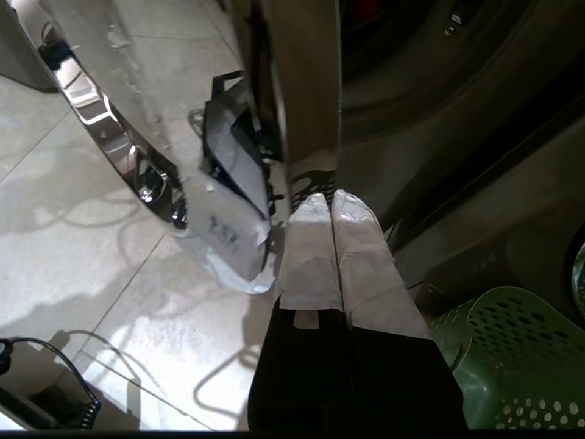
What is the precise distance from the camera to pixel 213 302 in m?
0.765

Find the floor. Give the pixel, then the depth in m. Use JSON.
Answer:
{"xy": [28, 214], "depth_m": 0.774}

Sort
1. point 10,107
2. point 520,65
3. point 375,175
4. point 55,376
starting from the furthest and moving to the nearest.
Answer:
point 10,107 > point 55,376 > point 375,175 > point 520,65

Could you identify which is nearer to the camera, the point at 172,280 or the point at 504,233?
the point at 504,233

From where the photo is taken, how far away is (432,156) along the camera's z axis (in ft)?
1.504

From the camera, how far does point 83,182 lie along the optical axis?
81.2 cm

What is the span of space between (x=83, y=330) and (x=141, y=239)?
0.193m

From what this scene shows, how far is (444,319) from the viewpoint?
1.948 feet

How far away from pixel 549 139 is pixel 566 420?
50.0 centimetres

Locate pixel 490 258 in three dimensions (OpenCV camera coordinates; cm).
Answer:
(26.4, 5.1, 52.3)

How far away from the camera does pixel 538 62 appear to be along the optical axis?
31.7cm

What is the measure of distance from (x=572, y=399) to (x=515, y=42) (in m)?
0.580

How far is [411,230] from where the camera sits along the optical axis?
64.4 cm

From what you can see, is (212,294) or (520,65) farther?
(212,294)

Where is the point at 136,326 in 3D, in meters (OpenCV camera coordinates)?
(-0.287, 0.196, 0.730)

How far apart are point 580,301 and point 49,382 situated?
800mm

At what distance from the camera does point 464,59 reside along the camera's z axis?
336 mm

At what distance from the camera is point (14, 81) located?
2.858ft
